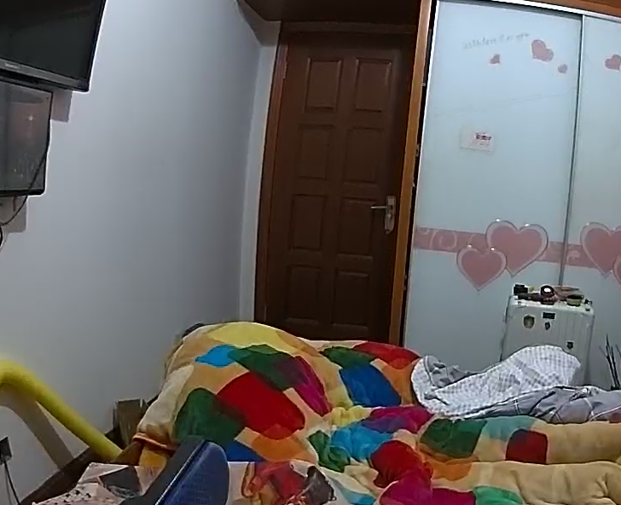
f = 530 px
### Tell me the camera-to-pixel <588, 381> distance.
around 2.14m

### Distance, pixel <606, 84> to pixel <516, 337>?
around 1.27m

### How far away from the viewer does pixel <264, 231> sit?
around 3.21m

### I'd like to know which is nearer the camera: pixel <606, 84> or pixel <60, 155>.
pixel <60, 155>

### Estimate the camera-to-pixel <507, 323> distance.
around 2.00m

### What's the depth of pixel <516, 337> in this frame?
around 1.97m

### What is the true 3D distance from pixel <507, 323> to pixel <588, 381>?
around 0.59m

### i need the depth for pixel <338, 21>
around 2.97m

